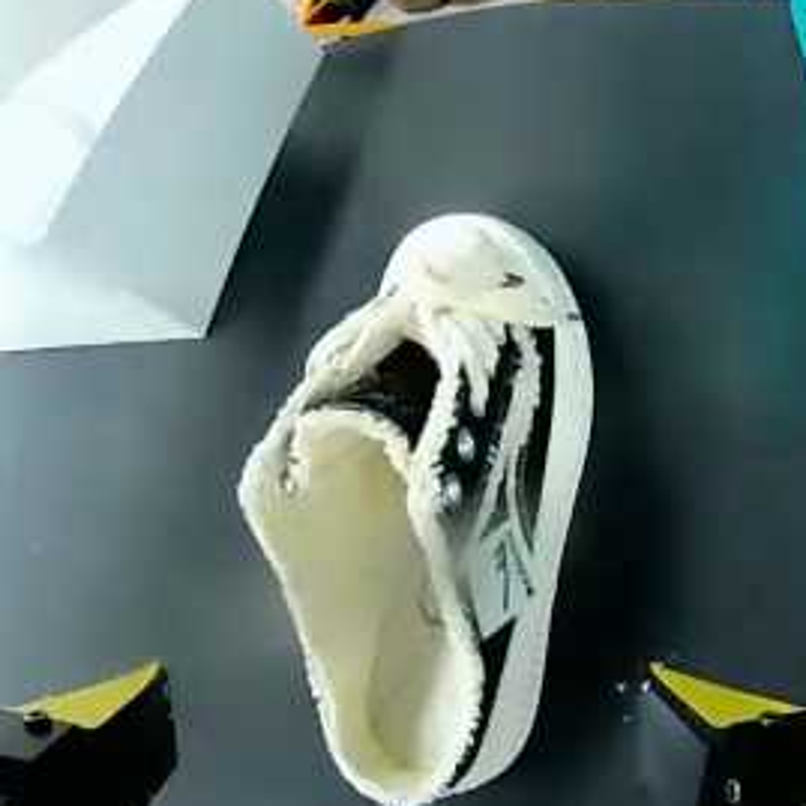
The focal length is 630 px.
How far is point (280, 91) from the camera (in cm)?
43.6
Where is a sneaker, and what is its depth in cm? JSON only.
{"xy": [411, 480], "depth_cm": 18.4}
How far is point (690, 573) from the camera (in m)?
0.232
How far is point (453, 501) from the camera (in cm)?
19.4
